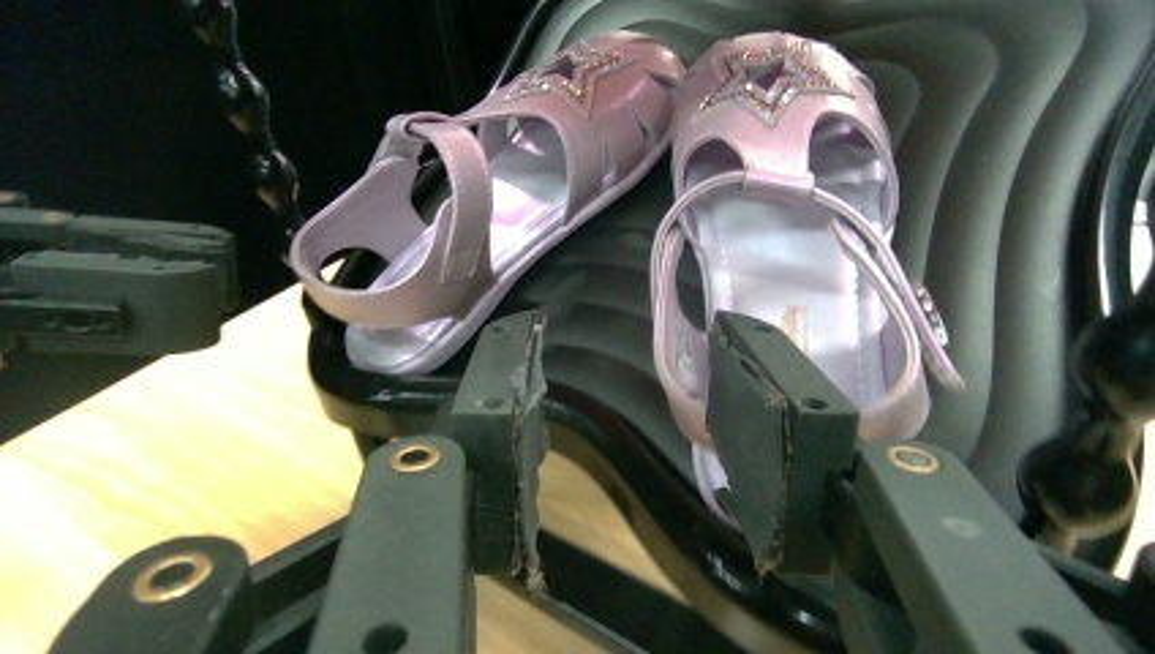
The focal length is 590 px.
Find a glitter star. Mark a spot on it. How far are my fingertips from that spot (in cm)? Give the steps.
Where the fingertips would meet: at (622, 360), depth ≈ 11.2 cm
Glitter star: at (772, 74), depth ≈ 18.1 cm
Forward = object depth - fingertip depth = 18.1 - 11.2 = 6.9 cm
Right of the fingertips ≈ 5.2 cm
Down from the fingertips ≈ -8.4 cm
Straight-line distance = √(forward² + right² + down²) = √(6.9² + 5.2² + (-8.4)²) = 12.1 cm
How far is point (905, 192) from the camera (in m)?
0.200
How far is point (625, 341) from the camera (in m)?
0.207
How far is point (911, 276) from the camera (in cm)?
18.4
